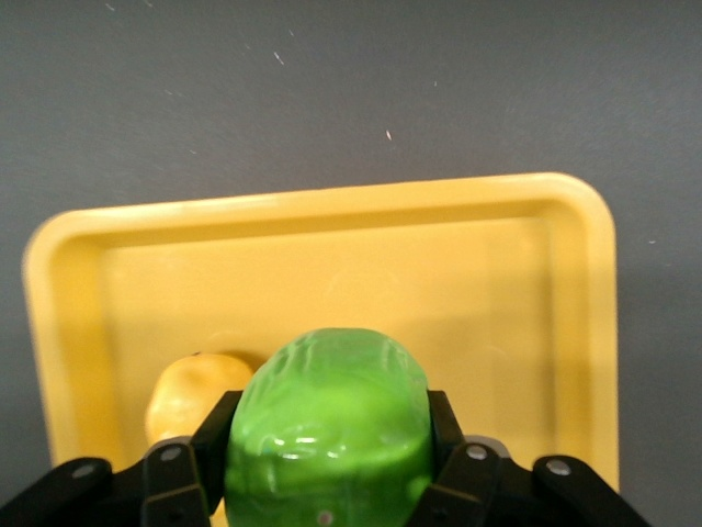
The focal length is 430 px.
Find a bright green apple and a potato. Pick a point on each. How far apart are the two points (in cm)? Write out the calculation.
Bright green apple: at (328, 427), depth ≈ 11.2 cm
Potato: at (187, 397), depth ≈ 23.0 cm
Gap across the image ≈ 8.9 cm
Depth gap = 23.0 − 11.2 = 11.8 cm
Straight-line distance = √(gap across the image² + depth gap²) = √(8.9² + 11.8²) = 14.8 cm
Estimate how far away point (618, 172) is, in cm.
24.9
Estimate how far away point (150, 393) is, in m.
0.272
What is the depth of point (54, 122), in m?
0.257
